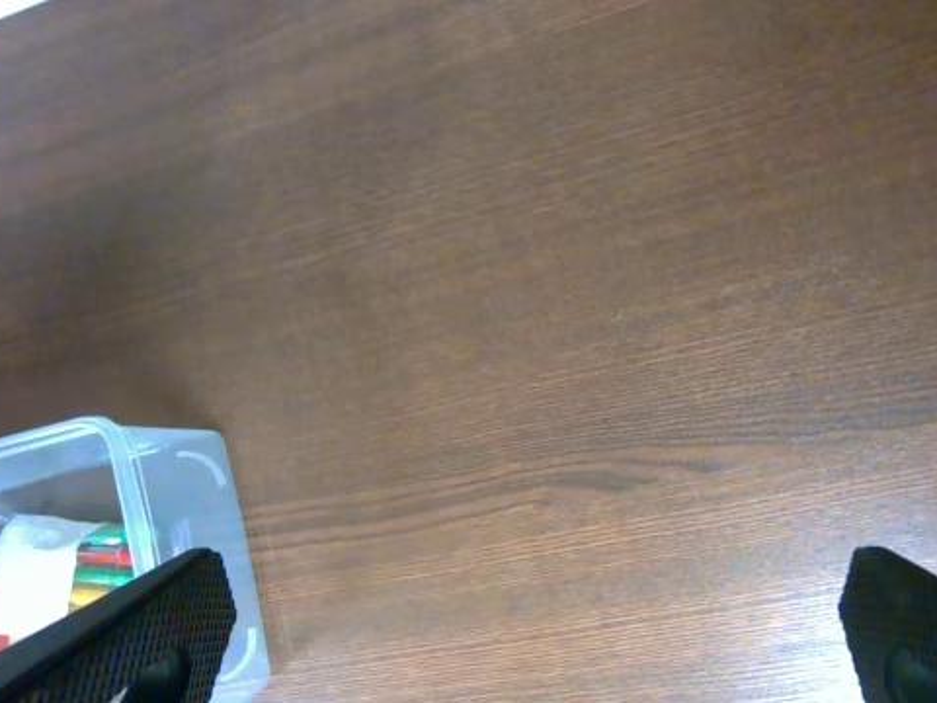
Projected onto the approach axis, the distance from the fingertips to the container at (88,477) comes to 26.8cm.
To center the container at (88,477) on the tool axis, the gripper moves 29.1cm to the left and 17.8cm down.
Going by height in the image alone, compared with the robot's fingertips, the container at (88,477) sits higher.
